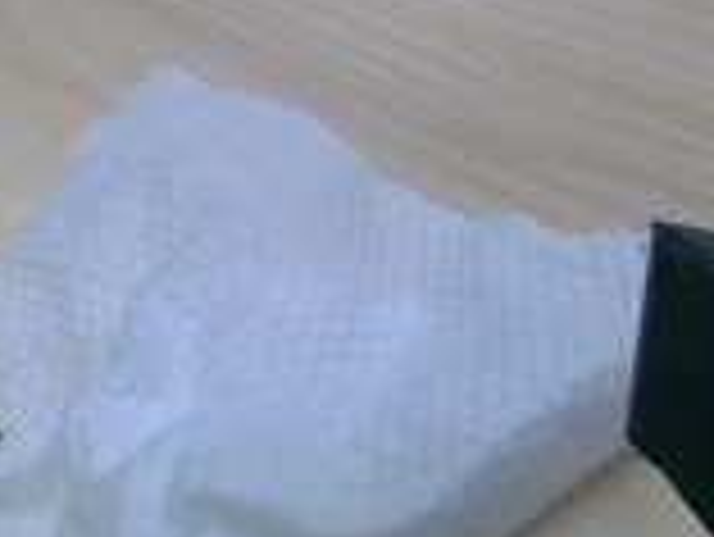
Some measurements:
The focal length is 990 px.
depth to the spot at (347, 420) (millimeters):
145
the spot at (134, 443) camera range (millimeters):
127
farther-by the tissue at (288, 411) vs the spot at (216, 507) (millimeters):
22
